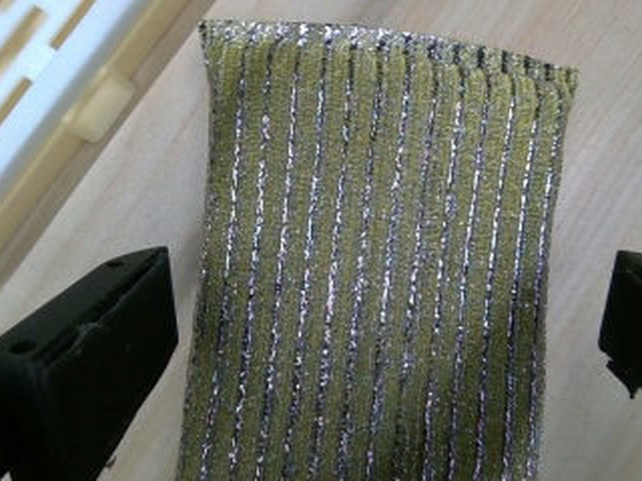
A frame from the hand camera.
3D distance between point (75,97) and point (462,267) (metres): 0.103
camera-to-point (313,41) distance (metres): 0.094
point (640,77)-point (548,169) closer to camera: point (548,169)
